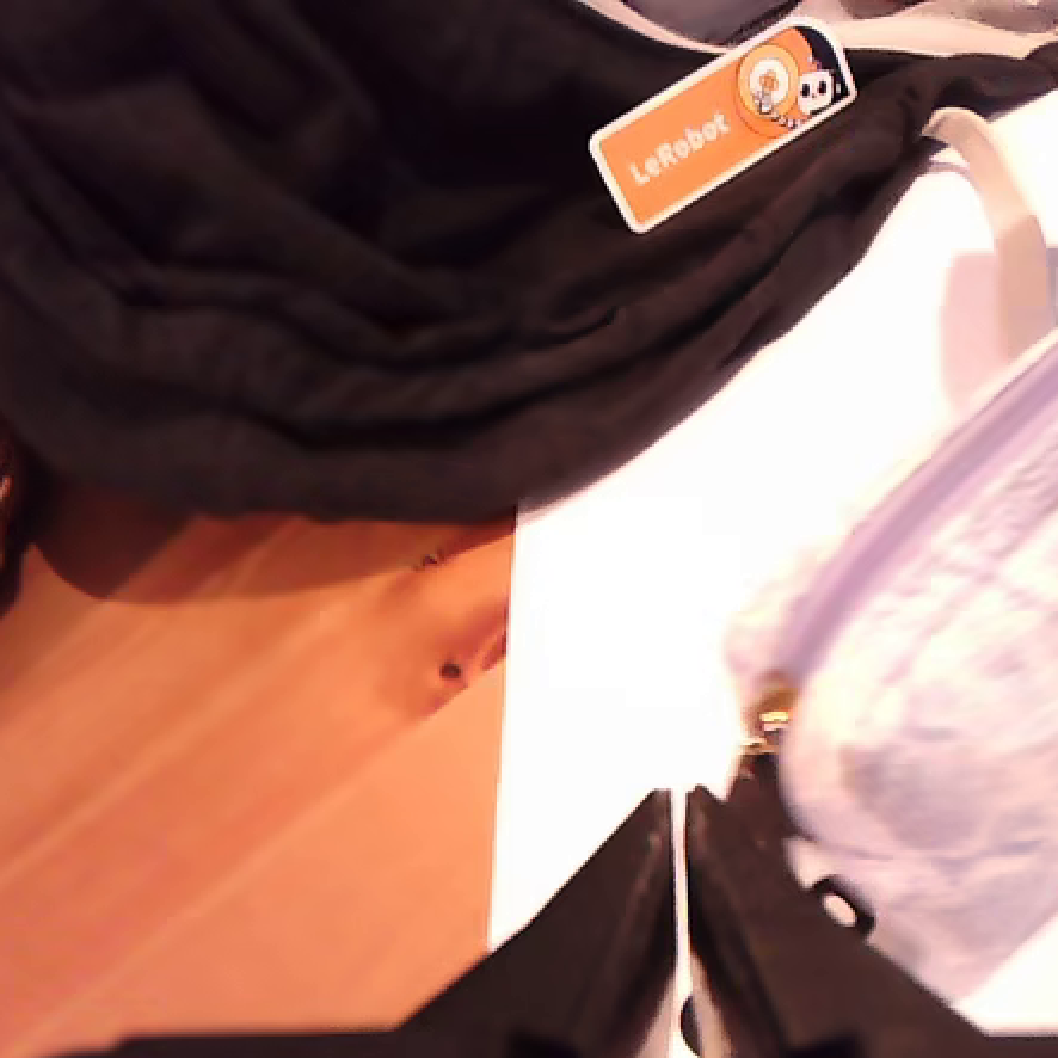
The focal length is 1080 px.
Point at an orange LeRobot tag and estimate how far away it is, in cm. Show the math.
Location: (722, 122)
Edge pixels: (610, 190), (839, 47)
Apparent span = √((839 - 610)² + (190 - 47)²) = 270 px
True span ≈ 10.0 cm
Depth = focal length · true span / apparent span = 1080 · 10.0 / 270 = 40.0 cm
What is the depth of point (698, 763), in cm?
25.9
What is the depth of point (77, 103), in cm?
28.3
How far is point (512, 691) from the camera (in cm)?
28.2
